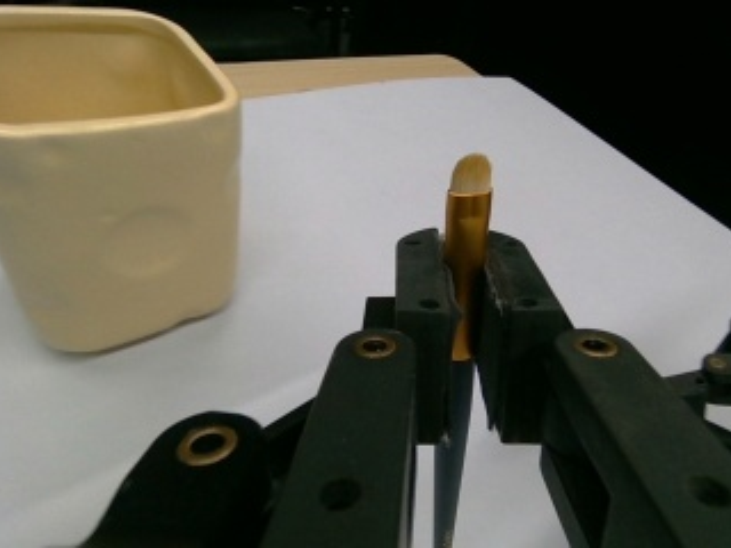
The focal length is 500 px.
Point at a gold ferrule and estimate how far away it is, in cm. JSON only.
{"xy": [467, 206], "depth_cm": 9.7}
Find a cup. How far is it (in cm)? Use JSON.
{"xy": [90, 101], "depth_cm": 21.0}
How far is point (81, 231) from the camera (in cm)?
16.3
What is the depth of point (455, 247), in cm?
10.0
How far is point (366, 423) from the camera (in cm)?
5.9
